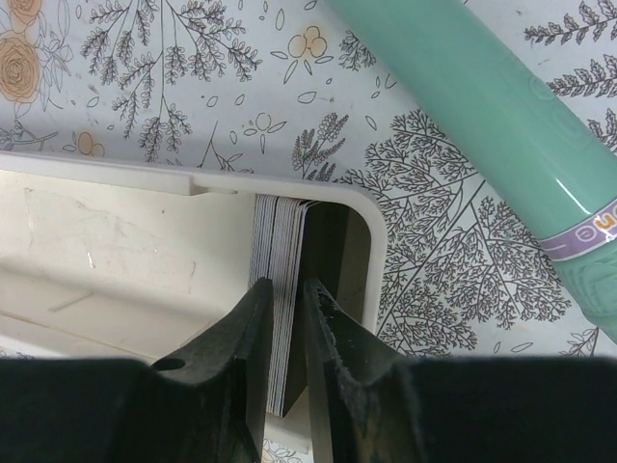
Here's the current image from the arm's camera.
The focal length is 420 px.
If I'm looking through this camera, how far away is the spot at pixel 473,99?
I'd estimate 144 millimeters.

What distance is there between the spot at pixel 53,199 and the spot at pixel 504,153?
243 millimeters

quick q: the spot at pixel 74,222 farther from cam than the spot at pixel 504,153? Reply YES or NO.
YES

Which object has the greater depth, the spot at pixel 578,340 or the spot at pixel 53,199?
My answer is the spot at pixel 53,199.

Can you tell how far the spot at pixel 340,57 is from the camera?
That's 182 millimeters.

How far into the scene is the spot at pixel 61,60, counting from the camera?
Roughly 228 millimeters from the viewpoint.

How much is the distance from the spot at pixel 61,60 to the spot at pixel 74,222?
Around 92 millimeters, point to point.

